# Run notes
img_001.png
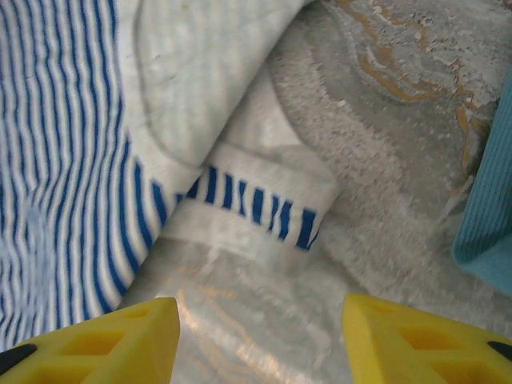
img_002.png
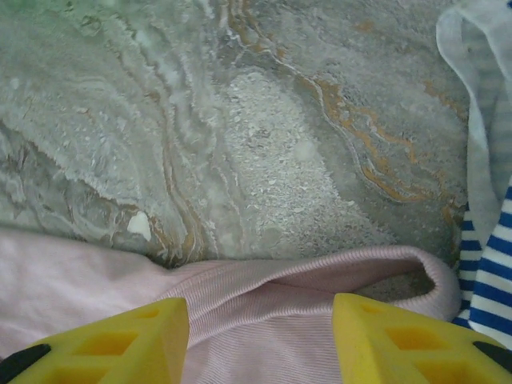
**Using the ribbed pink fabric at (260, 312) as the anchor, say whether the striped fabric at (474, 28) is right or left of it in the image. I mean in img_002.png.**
Right

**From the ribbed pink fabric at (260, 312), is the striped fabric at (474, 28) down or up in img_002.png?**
Up

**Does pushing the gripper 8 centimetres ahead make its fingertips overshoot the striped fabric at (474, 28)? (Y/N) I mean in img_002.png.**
N

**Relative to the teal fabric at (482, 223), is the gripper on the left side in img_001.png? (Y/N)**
Y

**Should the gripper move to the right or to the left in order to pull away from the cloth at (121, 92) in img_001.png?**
Right

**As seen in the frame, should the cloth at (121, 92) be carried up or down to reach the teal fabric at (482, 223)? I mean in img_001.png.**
Down

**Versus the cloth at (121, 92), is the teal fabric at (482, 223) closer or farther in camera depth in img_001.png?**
Closer

